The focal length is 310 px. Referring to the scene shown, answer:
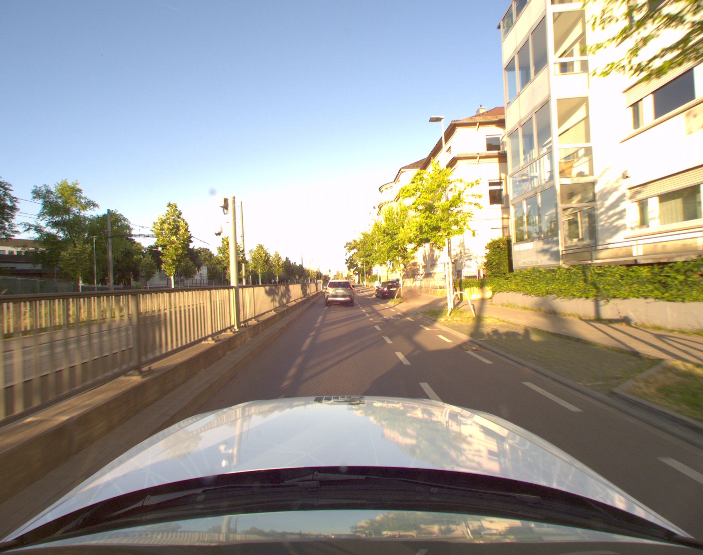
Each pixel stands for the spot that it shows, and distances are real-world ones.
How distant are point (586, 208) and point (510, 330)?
22.2 ft

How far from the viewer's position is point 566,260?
10869 mm

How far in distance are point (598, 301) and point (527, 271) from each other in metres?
3.94

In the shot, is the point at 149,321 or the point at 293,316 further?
the point at 293,316

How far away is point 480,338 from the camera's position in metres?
7.82

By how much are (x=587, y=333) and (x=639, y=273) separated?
8.37ft

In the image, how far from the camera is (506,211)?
2319 centimetres

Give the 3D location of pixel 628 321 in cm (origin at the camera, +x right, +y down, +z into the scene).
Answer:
(681, 108, 803)

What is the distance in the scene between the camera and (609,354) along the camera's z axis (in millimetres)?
5788

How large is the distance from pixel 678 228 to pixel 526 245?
15.4 ft

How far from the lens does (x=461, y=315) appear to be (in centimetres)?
1128

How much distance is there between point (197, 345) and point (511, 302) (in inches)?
483

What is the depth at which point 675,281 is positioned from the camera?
23.6 ft

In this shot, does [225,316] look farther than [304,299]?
No

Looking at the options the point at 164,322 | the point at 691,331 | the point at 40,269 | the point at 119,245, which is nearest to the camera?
the point at 164,322

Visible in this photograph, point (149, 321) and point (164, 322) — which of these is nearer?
point (149, 321)

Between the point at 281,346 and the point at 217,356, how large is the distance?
1925mm

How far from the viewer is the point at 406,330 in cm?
919

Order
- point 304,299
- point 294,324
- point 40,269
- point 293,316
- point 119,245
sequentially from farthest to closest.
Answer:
point 40,269
point 119,245
point 304,299
point 293,316
point 294,324

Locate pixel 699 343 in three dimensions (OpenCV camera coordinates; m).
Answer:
(6.09, 1.16, 5.77)

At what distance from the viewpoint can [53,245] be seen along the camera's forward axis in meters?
54.4

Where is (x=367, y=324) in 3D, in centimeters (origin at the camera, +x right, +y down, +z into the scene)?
(49, 162, 1070)

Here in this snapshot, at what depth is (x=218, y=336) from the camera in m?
5.83
